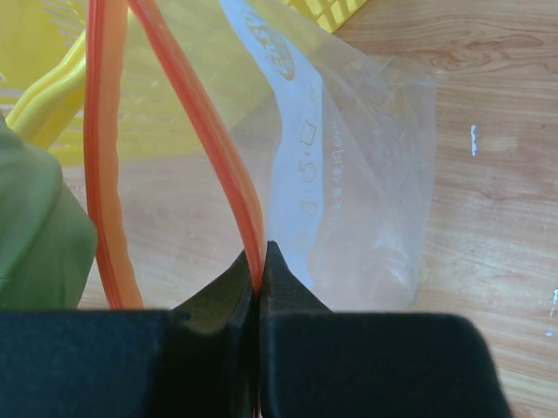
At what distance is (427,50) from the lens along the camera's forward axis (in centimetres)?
31.6

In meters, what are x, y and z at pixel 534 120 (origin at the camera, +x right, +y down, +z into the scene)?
(0.206, -0.072, 0.290)

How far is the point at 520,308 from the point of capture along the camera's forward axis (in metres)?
0.303

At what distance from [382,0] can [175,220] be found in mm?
316

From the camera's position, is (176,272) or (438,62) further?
(176,272)

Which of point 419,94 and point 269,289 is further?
point 419,94

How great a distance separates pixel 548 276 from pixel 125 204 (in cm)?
45.0

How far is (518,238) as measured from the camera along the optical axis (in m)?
0.300

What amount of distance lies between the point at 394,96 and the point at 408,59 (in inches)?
1.35

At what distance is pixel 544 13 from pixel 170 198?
0.397 metres

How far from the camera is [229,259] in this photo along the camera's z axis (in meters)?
0.407

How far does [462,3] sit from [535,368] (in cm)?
31.4

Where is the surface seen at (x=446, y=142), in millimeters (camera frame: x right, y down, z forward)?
(146, -58, 316)

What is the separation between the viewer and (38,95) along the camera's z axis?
163 millimetres

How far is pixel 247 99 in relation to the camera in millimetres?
370

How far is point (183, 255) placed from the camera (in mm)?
432

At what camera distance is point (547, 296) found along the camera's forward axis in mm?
295

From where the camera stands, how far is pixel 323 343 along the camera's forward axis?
3.2cm

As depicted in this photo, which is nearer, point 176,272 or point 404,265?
point 404,265

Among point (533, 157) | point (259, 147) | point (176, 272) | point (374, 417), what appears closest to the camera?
point (374, 417)

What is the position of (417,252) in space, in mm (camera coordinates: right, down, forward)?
(126, 39, 331)

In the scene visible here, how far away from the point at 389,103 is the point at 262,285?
0.924 feet

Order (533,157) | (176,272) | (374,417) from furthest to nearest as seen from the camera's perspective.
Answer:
1. (176,272)
2. (533,157)
3. (374,417)
